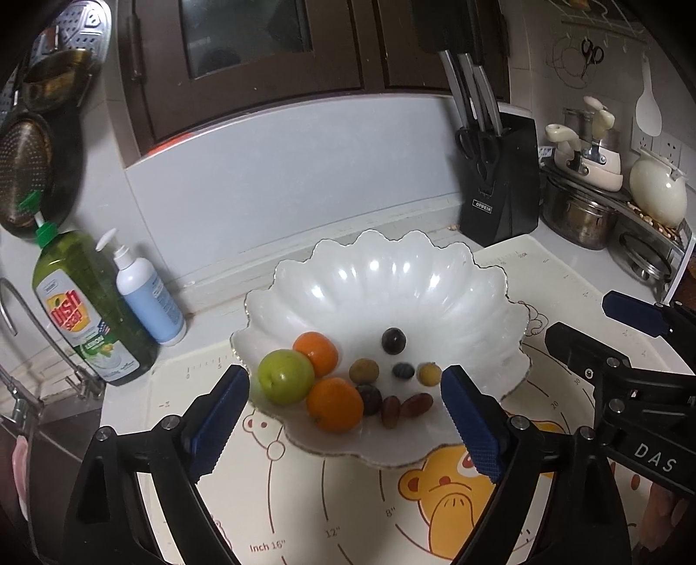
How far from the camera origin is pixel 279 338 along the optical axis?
0.286 meters

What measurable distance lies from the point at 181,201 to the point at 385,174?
304 millimetres

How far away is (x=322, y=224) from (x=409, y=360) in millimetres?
244

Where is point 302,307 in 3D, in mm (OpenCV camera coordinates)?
(-51, 15, 322)

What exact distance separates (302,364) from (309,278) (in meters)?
0.142

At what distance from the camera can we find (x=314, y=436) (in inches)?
7.00

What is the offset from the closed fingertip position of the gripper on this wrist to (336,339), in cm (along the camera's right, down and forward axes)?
(-0.9, 1.5, 17.2)

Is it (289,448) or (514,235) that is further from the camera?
(514,235)

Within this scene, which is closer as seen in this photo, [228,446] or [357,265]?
[228,446]

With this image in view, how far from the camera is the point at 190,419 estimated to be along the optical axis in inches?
2.79

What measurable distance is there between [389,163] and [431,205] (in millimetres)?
120

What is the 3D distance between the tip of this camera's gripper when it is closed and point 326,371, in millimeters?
127

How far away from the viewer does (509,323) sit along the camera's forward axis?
8.84 inches

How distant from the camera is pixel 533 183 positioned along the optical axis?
1.153 ft

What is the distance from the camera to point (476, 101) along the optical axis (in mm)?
264

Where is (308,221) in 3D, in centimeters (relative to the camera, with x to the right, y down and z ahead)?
(-5.5, -11.2, 39.0)

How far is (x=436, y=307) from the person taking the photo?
31.2 cm

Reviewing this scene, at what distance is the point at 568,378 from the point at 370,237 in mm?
309

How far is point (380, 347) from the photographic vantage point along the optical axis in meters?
0.288

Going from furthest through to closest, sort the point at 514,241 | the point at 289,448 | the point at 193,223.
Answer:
the point at 514,241 → the point at 193,223 → the point at 289,448

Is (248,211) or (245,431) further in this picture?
(248,211)

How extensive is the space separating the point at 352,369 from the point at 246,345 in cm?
10.3

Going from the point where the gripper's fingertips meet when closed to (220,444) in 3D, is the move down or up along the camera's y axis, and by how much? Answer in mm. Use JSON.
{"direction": "down", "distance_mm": 19}

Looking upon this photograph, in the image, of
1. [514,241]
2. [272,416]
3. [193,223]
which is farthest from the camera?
[514,241]

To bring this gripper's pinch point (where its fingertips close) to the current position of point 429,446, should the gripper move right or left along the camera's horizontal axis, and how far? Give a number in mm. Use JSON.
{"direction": "right", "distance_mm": 60}

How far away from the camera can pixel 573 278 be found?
1.072 feet

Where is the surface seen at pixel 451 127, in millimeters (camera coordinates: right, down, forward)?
(184, -290, 368)
